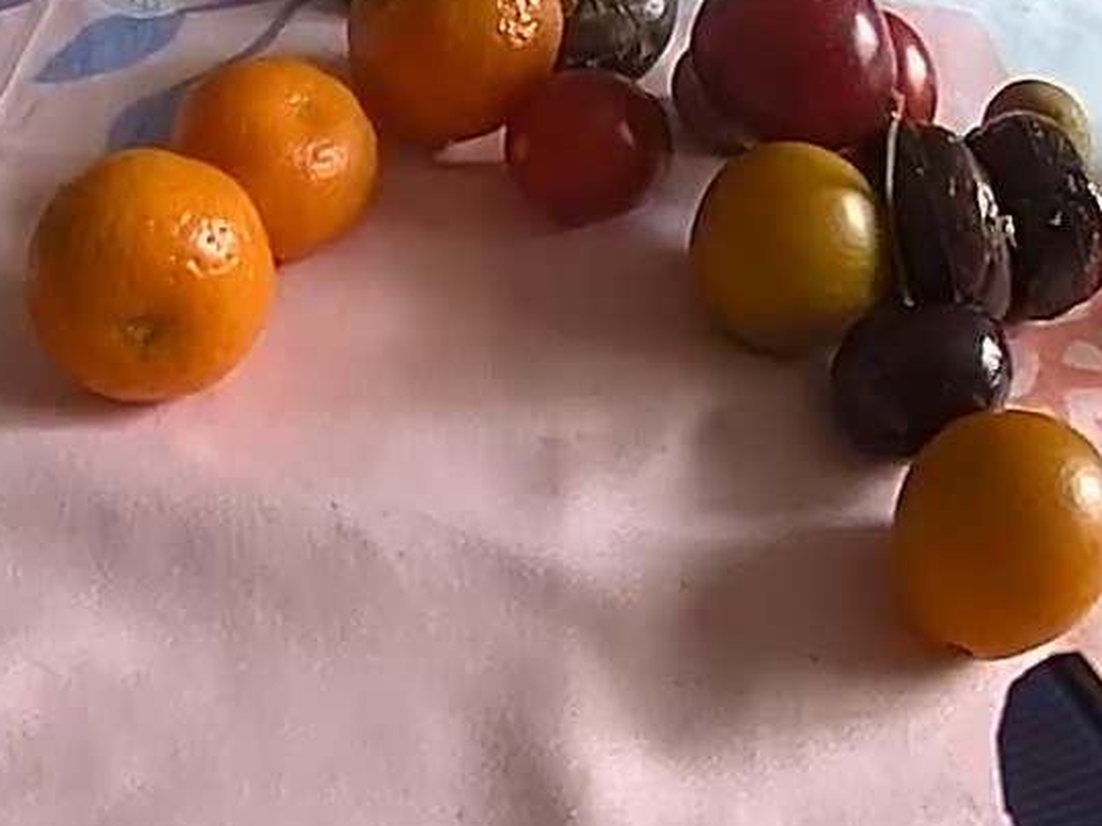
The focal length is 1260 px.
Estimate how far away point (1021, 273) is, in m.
0.21
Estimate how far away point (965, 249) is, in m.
0.21
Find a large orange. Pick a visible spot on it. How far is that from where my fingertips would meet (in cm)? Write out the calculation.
Where the fingertips would meet: pixel (479, 630), depth ≈ 13.1 cm
Large orange: pixel (146, 255), depth ≈ 18.7 cm
Ahead = object depth − fingertip depth = 18.7 − 13.1 = 5.6 cm
Right of the fingertips ≈ -5.1 cm
Down from the fingertips ≈ -4.2 cm
Straight-line distance = √(ahead² + right² + down²) = √(5.6² + (-5.1)² + (-4.2)²) = 8.7 cm
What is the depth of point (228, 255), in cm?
19.3
